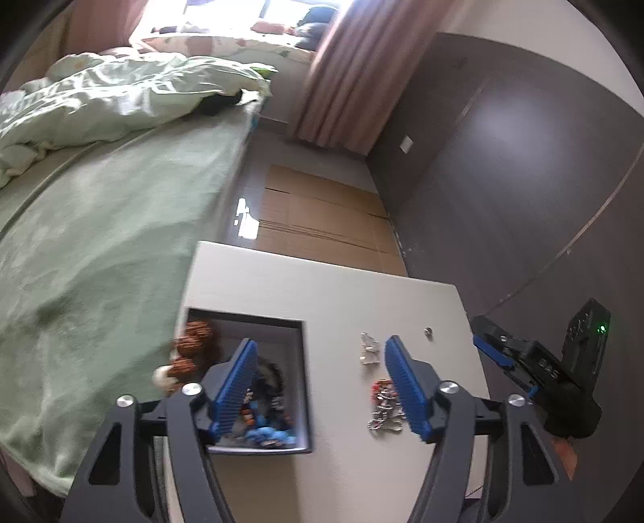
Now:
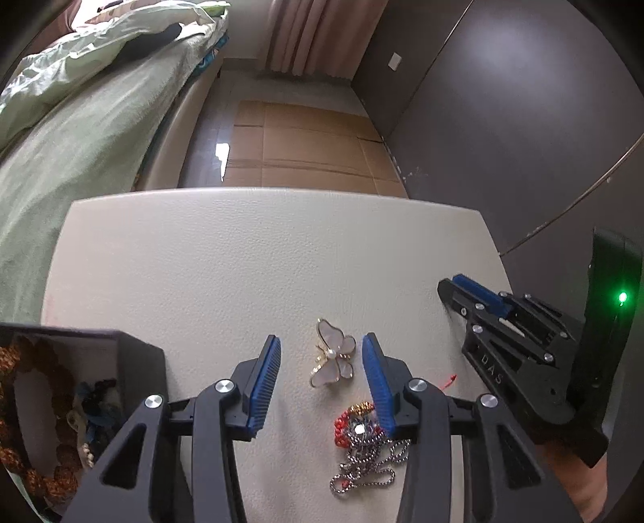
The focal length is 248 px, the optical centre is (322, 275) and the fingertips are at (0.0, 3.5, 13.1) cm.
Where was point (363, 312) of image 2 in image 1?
[378, 332]
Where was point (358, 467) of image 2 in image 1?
[383, 413]
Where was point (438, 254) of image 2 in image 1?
[424, 311]
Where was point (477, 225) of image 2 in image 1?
[452, 296]
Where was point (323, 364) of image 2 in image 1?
[366, 354]
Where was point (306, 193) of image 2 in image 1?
[341, 267]
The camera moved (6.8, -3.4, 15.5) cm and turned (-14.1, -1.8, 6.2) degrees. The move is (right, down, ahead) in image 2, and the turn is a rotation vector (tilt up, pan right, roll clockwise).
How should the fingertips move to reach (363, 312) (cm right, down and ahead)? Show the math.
In image 1: (378, 332)
Lens distortion: too large to triangulate
Depth ≈ 16.7 cm
Right of the camera = (x − centre x) × depth ÷ focal length = (363 − 322) × 16.7 ÷ 248 = 2.8 cm
Down from the camera = (y − centre y) × depth ÷ focal length = (312 − 275) × 16.7 ÷ 248 = 2.5 cm
Offset = (right, down, depth) − fingertips = (2.8, 2.5, 16.7) − (0.0, 3.5, 13.1) = (2.8, -1.0, 3.6) cm
Would closing now pinch that exact spot? no
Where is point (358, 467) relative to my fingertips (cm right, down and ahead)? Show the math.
In image 1: (383, 413)
Lens distortion: too large to triangulate
Depth ≈ 11.5 cm
Right of the camera ≈ 2.2 cm
Down from the camera ≈ 11.6 cm
Offset = (right, down, depth) − fingertips = (2.2, 11.6, 11.5) − (0.0, 3.5, 13.1) = (2.2, 8.1, -1.6) cm
Would closing now pinch that exact spot? no
